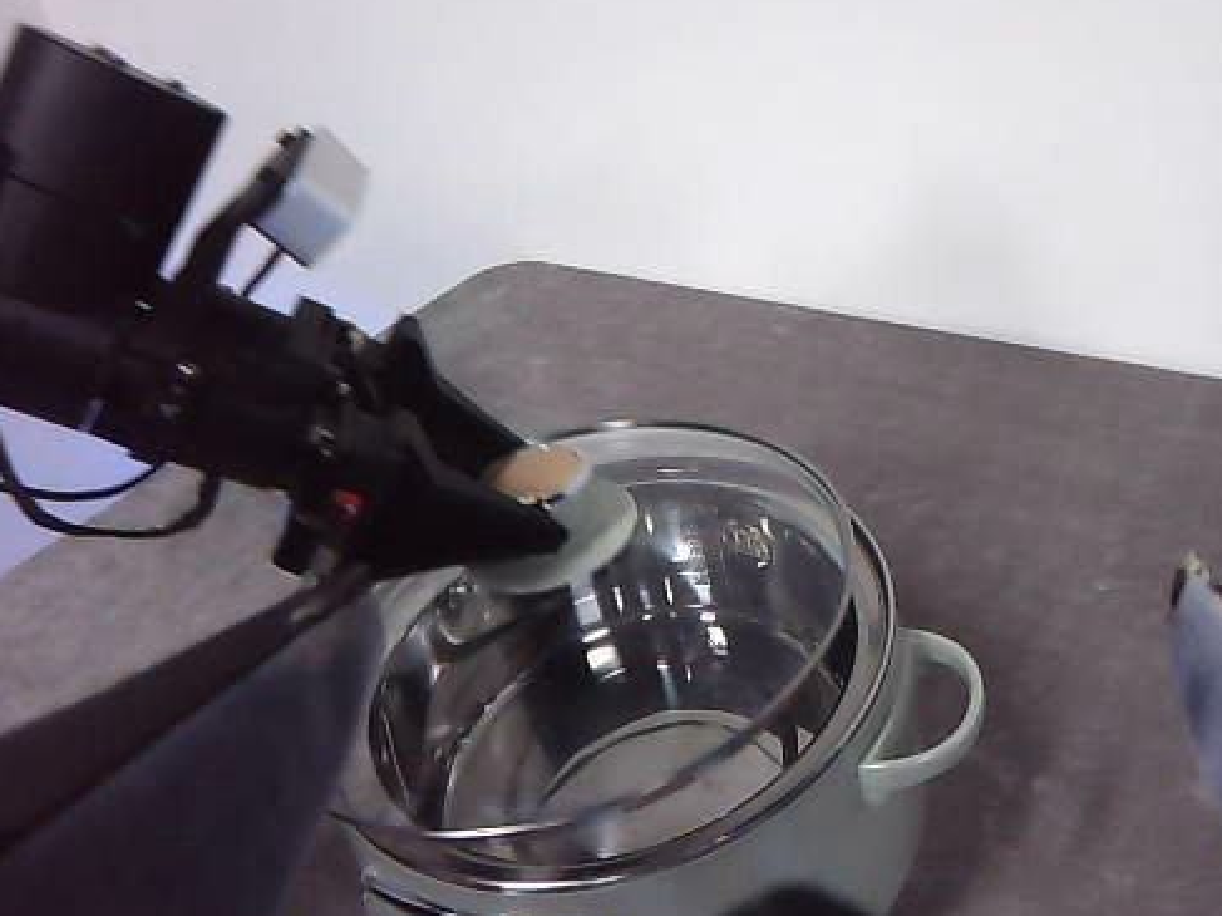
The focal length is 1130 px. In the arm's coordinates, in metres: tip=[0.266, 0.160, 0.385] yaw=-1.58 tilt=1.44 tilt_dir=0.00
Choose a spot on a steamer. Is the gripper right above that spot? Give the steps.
Steamer: pixel (897, 789)
Spot straight below the gripper: below the image
Error right in the image ≈ 0.024 m
Error up in the image ≈ 0.189 m
Image right, in the arm's axes = (cos(yaw), sin(yaw)) = (cos(-1.58), sin(-1.58)) = (-0.009, -1.000)
Image up, in the arm's axes = (-sin(yaw), cos(yaw)) = (1.000, -0.009)
Move = error right × image right + error up × image up = 0.024 × (-0.009, -1.000) + 0.189 × (1.000, -0.009) = (0.189, -0.026) m
New position = tip + move = (0.266, 0.160) + (0.189, -0.026) = (0.455, 0.134) m
Length of the move = √(0.189² + (-0.026)²) = 0.191 m
Lined up (within 0.02 m)? 0.191 ≥ 0.02, so no
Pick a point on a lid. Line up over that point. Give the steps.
Lid: pixel (711, 613)
Spot straight below the gripper: below the image
Error right in the image ≈ -0.054 m
Error up in the image ≈ 0.326 m
Image right, in the arm's axes = (cos(yaw), sin(yaw)) = (cos(-1.58), sin(-1.58)) = (-0.009, -1.000)
Image up, in the arm's axes = (-sin(yaw), cos(yaw)) = (1.000, -0.009)
Move = error right × image right + error up × image up = -0.054 × (-0.009, -1.000) + 0.326 × (1.000, -0.009) = (0.326, 0.051) m
New position = tip + move = (0.266, 0.160) + (0.326, 0.051) = (0.592, 0.211) m
Length of the move = √(0.326² + 0.051²) = 0.330 m
Lined up already (within 0.02 m)? 0.330 ≥ 0.02, so no
